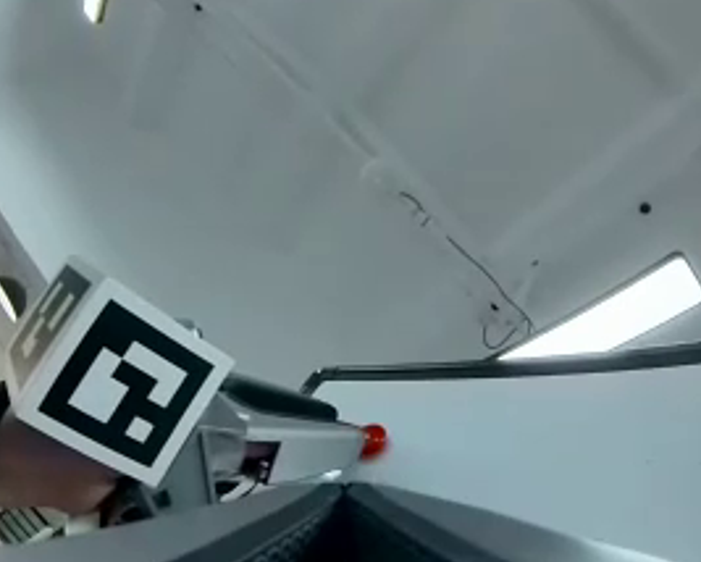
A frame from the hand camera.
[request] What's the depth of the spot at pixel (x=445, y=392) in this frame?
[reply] 0.31 meters
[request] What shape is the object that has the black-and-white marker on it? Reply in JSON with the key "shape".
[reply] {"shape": "cube"}
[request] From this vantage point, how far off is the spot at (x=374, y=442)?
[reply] 0.28 meters
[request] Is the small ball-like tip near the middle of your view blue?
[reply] No, the small ball-like tip is red, not blue.
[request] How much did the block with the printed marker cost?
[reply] I can't tell from the photo what the marker block cost.
